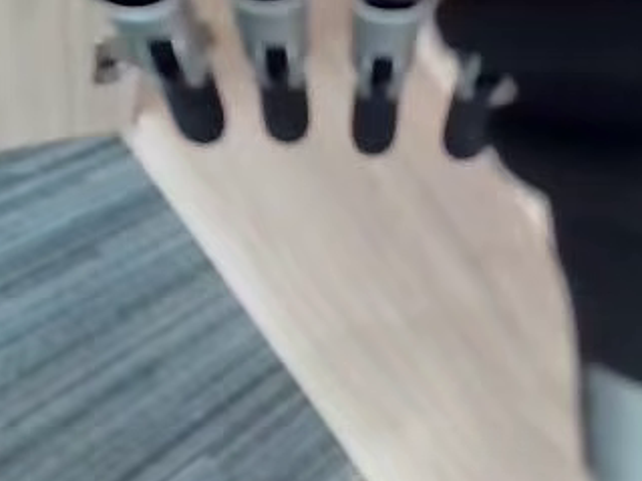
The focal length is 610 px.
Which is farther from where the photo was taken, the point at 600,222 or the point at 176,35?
the point at 176,35

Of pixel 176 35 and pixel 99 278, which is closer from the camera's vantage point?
pixel 176 35

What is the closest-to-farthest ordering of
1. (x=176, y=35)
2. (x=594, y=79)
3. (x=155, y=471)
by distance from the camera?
(x=594, y=79) → (x=176, y=35) → (x=155, y=471)

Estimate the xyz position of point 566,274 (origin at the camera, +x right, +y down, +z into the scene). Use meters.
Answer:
(0.025, 0.003, 0.060)

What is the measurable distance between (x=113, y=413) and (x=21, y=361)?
8.9 cm

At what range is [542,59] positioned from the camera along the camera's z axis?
0.170 ft

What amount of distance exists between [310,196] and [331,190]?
2.4 centimetres

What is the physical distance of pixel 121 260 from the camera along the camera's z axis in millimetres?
607

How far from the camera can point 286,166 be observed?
0.63 metres

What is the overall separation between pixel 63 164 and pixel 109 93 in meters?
0.12

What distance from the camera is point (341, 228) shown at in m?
0.63

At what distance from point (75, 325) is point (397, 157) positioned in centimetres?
36.9

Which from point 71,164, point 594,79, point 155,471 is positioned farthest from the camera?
point 71,164

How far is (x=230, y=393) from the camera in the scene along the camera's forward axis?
601 mm

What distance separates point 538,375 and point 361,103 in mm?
589

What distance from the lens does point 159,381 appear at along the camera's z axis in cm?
58.1

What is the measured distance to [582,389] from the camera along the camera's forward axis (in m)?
0.06

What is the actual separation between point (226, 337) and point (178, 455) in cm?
12.1

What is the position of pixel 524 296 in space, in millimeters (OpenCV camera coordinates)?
(234, 64, 684)

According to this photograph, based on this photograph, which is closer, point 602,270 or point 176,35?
point 602,270

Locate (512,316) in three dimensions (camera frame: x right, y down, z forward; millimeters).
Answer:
(216, 85, 669)

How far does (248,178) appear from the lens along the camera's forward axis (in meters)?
0.61

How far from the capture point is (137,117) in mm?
593
